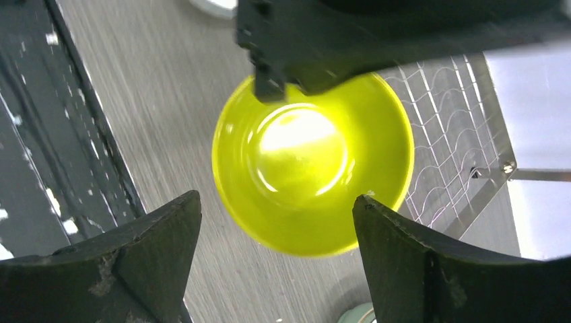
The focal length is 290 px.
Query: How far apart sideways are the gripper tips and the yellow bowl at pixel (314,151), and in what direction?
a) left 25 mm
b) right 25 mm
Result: b) right 25 mm
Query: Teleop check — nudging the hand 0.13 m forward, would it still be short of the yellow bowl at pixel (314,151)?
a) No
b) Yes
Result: a) No
